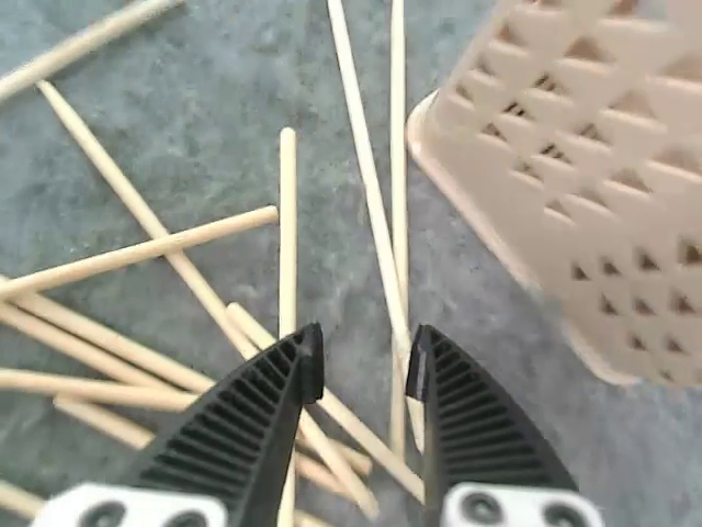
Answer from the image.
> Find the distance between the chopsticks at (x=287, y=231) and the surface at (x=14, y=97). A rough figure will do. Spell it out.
Eleven centimetres.
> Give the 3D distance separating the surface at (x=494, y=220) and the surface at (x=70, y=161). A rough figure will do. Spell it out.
Sixteen centimetres.
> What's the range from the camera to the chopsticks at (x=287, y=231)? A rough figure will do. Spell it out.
Nineteen centimetres.
